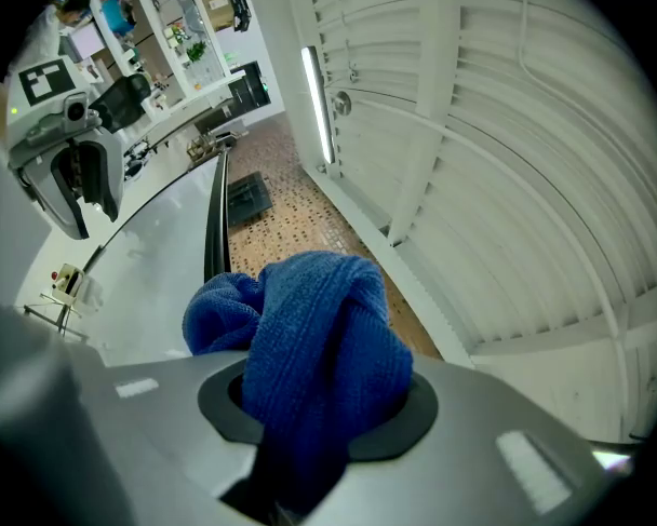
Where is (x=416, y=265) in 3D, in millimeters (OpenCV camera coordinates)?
(943, 22, 1653)

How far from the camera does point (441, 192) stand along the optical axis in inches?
42.53

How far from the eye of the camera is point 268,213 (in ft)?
7.44

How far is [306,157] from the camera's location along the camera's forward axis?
2.53 m

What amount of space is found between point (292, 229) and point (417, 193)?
149.3 centimetres

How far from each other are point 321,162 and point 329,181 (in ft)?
2.01

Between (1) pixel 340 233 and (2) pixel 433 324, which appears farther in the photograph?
(1) pixel 340 233

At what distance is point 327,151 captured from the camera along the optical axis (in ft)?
5.15

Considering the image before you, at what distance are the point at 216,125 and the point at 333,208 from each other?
5080mm

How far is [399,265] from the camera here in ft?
5.49

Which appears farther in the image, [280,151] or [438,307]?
[280,151]

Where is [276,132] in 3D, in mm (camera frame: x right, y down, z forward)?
(-1430, -3700, 3779)

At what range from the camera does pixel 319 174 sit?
2557mm

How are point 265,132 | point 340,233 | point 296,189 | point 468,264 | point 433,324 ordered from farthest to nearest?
point 265,132
point 296,189
point 340,233
point 433,324
point 468,264

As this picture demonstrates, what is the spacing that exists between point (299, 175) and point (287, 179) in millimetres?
220

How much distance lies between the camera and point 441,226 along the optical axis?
1231 millimetres

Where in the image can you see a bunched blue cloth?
(312, 334)

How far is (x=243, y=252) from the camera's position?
6.529ft
